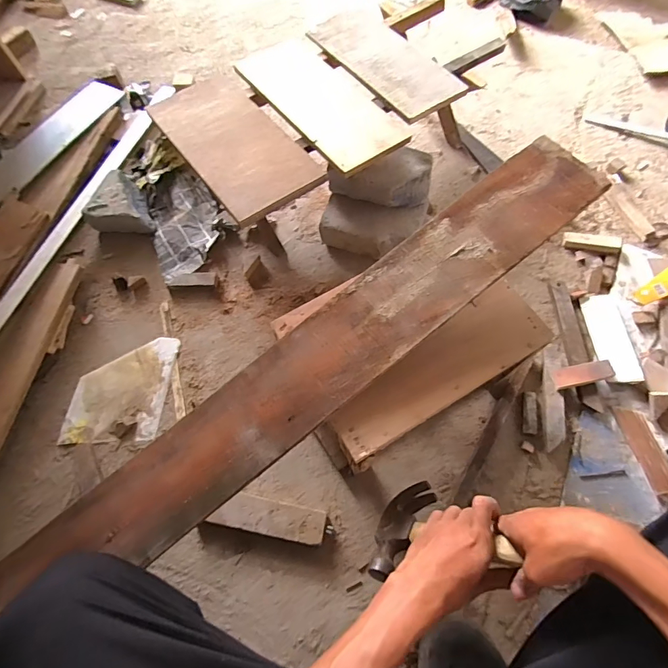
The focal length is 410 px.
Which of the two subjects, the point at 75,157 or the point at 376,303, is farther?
the point at 75,157

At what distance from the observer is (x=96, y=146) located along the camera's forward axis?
0.99 meters

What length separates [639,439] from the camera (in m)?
0.69

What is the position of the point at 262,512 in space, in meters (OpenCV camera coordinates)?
(-0.113, 0.283, 0.654)

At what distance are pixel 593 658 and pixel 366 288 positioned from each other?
46.7 cm

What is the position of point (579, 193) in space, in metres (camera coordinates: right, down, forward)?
(0.327, -0.187, 0.546)

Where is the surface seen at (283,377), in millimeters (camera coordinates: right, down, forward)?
(-65, 56, 530)

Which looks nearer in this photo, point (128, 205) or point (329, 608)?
point (329, 608)

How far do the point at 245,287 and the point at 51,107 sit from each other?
2.922 ft

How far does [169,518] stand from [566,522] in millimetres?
430

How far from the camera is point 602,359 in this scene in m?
0.75

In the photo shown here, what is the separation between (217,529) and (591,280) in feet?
2.76

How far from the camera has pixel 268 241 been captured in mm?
899

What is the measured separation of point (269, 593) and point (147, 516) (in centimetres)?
25.6

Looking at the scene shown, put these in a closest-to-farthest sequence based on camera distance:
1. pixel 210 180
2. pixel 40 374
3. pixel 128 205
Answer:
1. pixel 210 180
2. pixel 40 374
3. pixel 128 205

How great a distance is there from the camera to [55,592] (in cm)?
37.9

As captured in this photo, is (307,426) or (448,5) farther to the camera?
(448,5)

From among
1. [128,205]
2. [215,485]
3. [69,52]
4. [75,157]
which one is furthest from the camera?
[69,52]

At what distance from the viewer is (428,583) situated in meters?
0.39

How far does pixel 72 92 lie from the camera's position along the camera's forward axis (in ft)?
3.58

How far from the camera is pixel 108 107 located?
1058mm

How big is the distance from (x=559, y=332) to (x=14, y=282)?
1057 millimetres

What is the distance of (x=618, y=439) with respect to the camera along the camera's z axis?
27.85 inches
